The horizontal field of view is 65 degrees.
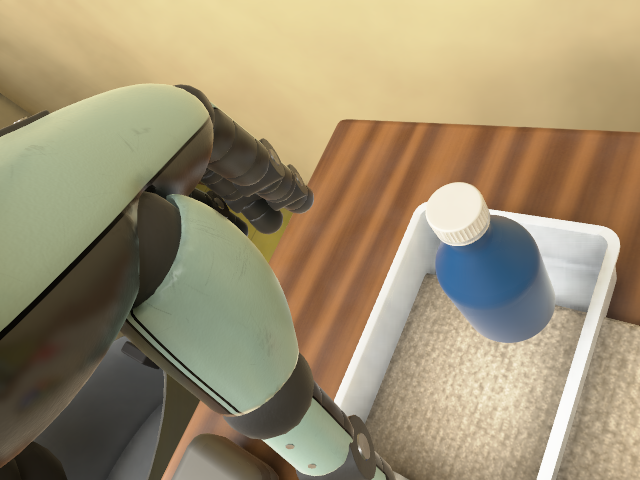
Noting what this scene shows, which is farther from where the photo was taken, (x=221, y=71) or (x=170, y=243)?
(x=221, y=71)

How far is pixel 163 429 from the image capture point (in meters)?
1.103

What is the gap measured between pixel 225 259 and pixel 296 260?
0.437 m

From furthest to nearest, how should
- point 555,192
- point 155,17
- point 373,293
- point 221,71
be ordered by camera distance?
point 221,71 → point 155,17 → point 373,293 → point 555,192

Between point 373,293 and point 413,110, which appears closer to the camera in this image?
point 373,293

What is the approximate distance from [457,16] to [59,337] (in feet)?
2.375

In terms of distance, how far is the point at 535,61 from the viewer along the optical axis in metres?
0.690

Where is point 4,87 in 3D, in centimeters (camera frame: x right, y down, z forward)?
(-124.2, -60.0, 196.8)

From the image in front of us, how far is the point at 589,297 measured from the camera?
1.198ft

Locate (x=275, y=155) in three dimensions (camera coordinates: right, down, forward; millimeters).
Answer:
(-16, -31, 181)

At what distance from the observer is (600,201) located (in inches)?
15.64

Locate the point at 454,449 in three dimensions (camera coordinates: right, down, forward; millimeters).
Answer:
(95, 148, 354)

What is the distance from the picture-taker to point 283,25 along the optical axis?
857 millimetres

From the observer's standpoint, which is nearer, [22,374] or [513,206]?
[22,374]

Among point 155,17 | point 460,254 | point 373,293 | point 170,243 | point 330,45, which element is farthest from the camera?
point 155,17

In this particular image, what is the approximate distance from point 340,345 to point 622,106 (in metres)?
0.548

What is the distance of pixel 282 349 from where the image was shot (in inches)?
4.08

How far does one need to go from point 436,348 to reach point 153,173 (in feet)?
1.117

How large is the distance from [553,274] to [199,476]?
0.324 m

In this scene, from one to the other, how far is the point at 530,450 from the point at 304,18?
0.718 m

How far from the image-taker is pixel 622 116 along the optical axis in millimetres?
714

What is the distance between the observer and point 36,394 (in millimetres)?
63

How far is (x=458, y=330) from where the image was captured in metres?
0.392
